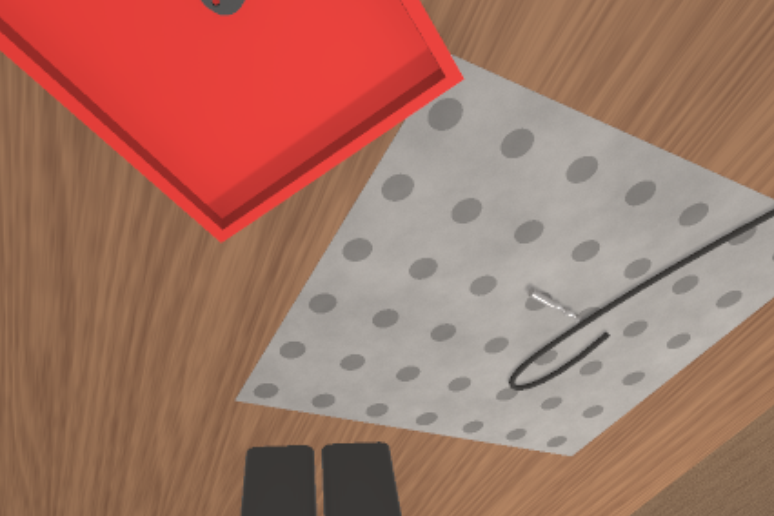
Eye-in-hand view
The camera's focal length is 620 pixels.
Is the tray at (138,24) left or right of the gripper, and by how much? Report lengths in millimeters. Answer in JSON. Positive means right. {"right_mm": -81}
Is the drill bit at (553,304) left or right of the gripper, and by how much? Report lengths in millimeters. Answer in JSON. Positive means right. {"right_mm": 199}
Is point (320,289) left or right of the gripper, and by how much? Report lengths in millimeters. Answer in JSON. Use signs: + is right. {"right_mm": 14}
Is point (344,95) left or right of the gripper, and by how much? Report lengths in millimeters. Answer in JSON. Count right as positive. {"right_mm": 24}
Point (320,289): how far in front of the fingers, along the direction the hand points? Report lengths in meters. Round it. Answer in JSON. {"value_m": 0.32}
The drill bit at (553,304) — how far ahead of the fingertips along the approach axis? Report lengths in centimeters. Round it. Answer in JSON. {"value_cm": 35}
